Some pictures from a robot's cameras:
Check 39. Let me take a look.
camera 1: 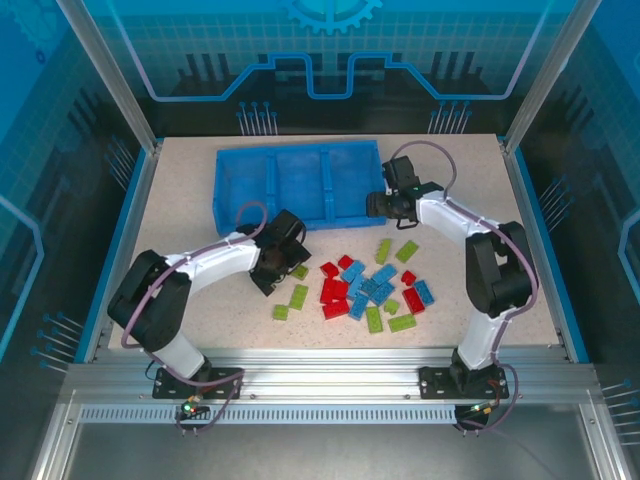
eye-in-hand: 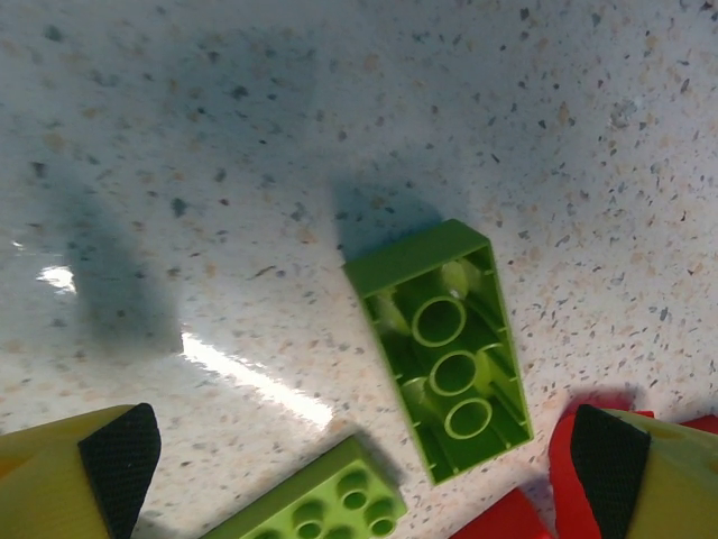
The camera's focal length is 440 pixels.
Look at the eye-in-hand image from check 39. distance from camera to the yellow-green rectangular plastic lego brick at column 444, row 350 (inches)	4.2
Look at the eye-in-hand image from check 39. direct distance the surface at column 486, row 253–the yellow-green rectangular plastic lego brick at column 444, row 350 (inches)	1.0
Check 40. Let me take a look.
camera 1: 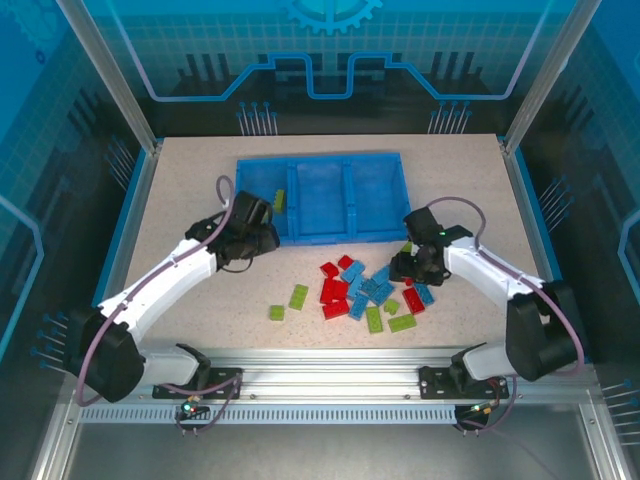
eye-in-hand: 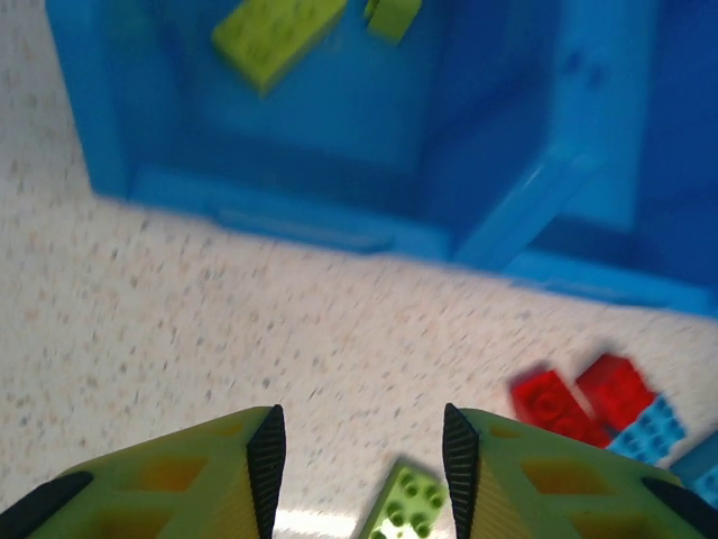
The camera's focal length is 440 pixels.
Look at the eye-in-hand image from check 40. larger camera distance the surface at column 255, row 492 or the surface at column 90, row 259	surface at column 90, row 259
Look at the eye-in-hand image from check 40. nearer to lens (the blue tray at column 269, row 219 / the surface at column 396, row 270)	blue tray at column 269, row 219
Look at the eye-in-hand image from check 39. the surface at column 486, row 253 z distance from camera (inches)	3.9
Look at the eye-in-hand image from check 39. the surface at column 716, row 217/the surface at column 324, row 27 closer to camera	surface at column 324, row 27
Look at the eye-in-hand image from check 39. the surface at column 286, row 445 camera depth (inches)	5.1
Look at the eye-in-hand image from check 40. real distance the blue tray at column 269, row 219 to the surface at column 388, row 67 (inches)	4.9
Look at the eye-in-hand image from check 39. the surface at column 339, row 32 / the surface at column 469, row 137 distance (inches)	1.6
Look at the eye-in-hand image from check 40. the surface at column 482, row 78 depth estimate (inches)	7.4
